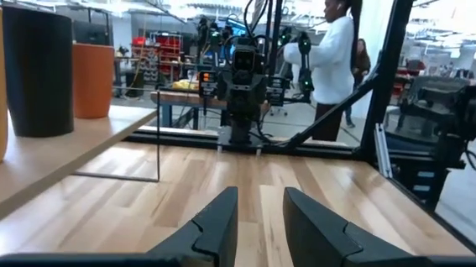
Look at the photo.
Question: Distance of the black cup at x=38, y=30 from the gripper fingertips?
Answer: 30.0 cm

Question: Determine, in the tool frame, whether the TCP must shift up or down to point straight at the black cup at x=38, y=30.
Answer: up

